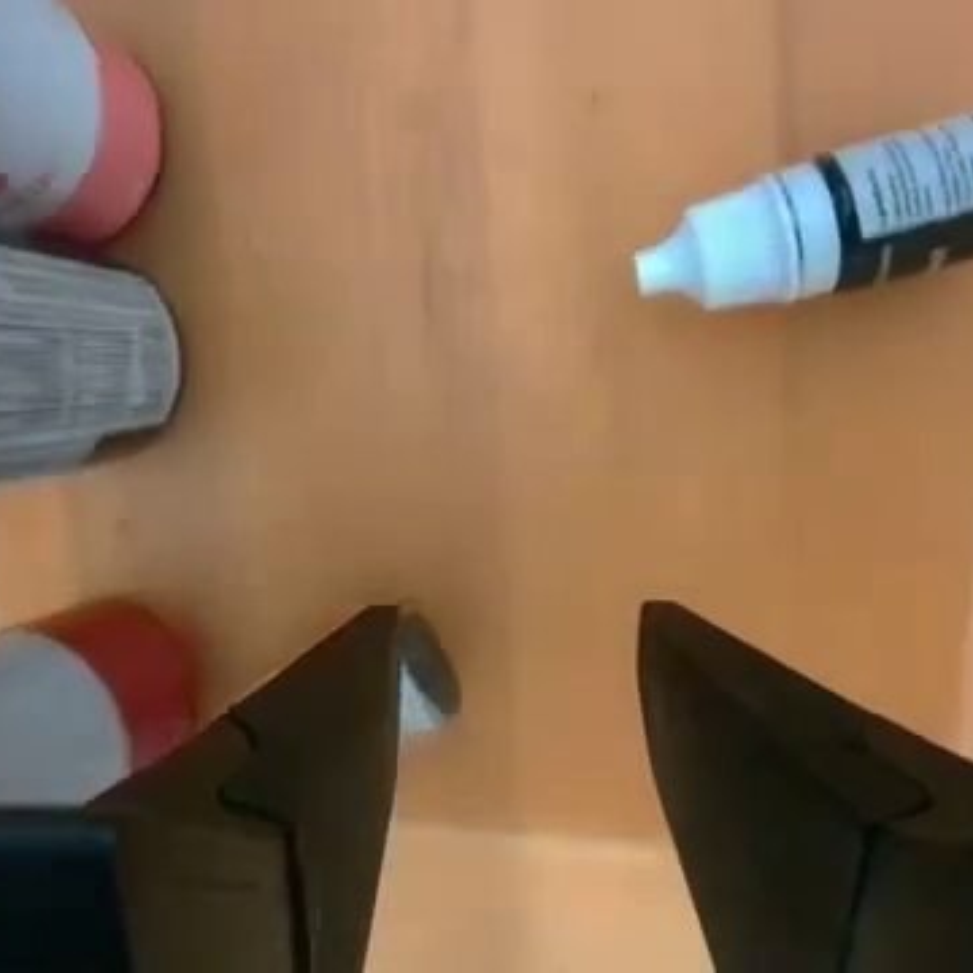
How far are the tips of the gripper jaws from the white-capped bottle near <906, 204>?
73 millimetres
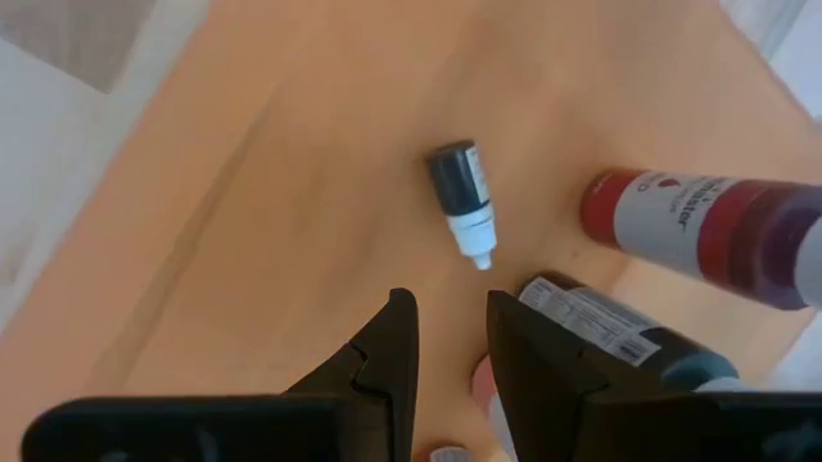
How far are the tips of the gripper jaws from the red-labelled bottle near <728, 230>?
80 millimetres
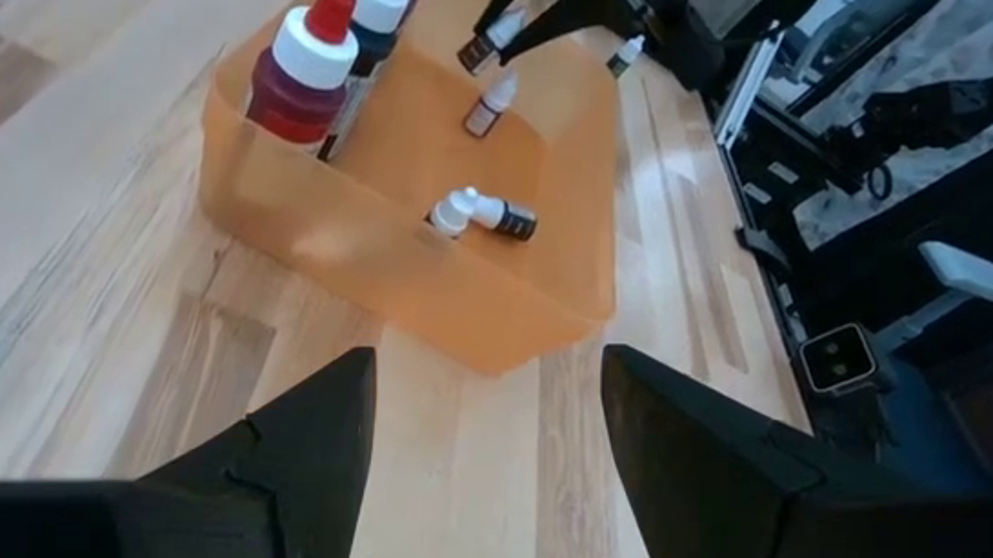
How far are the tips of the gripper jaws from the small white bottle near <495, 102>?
306 millimetres
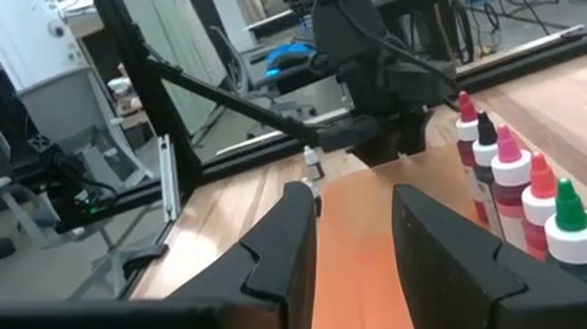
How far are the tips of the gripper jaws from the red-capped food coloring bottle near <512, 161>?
236 millimetres
